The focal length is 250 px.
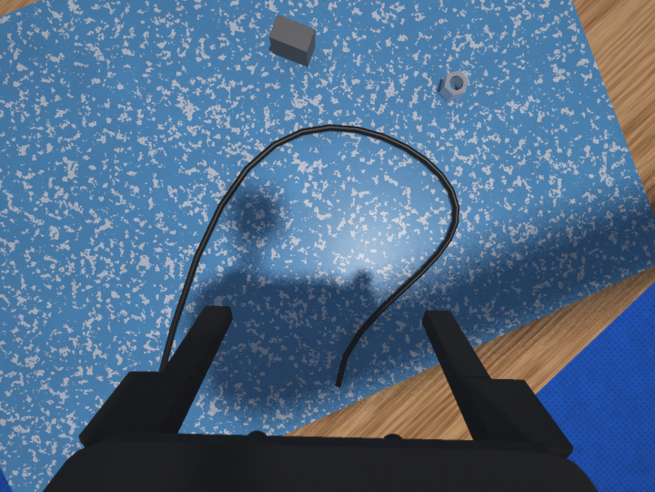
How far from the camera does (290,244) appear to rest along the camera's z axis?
22.8 centimetres

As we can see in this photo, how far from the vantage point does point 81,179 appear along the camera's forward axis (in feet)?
0.724

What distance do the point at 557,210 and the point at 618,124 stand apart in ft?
0.321

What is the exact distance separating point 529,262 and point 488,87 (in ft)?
0.549

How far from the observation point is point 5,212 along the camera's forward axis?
0.220 m

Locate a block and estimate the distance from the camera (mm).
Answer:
[292,40], 204 mm

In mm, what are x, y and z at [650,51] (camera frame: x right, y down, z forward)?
(302, -181, 233)

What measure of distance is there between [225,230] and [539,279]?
0.298m

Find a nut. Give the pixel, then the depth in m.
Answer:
(458, 83), 0.224 m

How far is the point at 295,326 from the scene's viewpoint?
9.09 inches

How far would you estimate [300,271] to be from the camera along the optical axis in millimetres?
229

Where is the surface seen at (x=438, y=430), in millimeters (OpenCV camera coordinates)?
(106, 176, 239)

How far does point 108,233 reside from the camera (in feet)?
0.732

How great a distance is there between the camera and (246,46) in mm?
221

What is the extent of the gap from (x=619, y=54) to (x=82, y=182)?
1.652ft

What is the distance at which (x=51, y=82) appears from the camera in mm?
217
